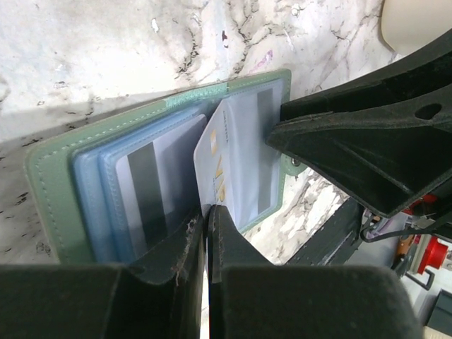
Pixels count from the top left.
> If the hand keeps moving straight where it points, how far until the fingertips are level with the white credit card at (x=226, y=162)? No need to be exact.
I'd say 3 cm.
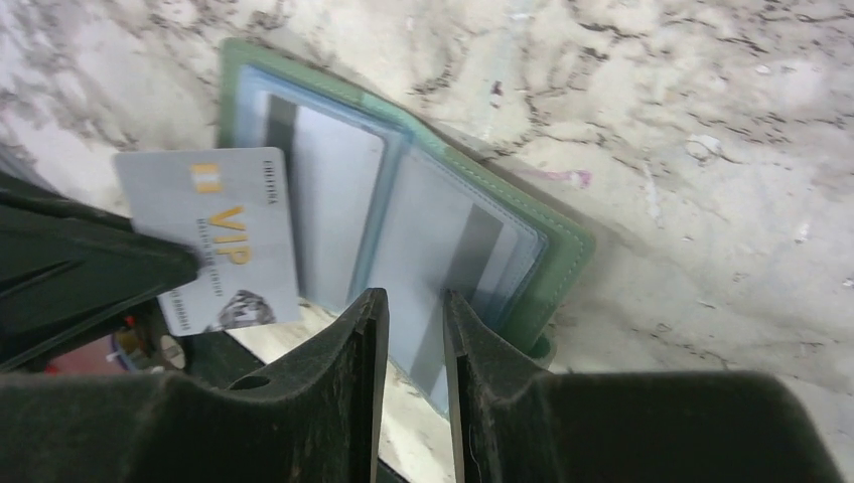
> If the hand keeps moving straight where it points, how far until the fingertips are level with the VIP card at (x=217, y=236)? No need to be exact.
I'd say 3 cm.
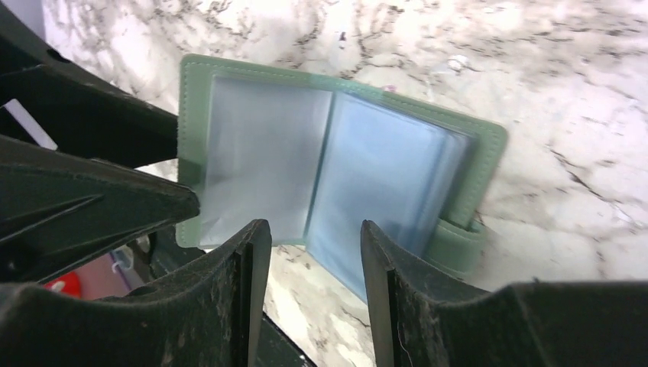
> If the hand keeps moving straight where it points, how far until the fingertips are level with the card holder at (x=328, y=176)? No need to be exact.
I'd say 3 cm.
